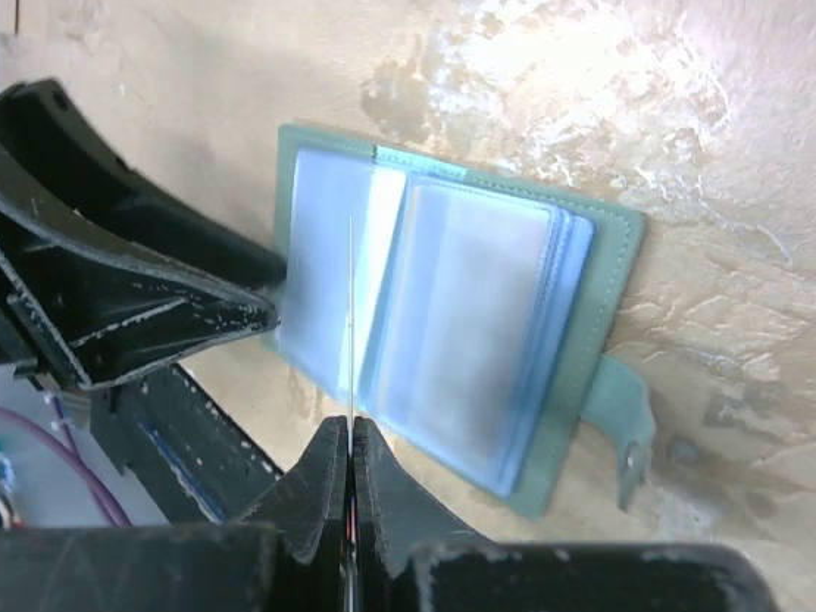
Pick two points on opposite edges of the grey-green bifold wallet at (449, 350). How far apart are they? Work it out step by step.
Actual span ≈ 9.8 cm
Endpoints: (424, 451), (495, 176)
Span in the image = sqrt((495 - 424)^2 + (451 - 176)^2) = 284 px
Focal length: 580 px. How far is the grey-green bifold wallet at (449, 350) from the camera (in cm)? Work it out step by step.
Depth = focal length * actual span / span in the image = 580 * 9.8 / 284 = 20.0 cm
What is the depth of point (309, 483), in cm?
9.8
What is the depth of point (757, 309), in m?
0.140
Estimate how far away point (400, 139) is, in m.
0.210
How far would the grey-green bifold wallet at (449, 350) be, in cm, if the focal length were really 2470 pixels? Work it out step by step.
Depth = focal length * actual span / span in the image = 2470 * 9.8 / 284 = 85.2 cm
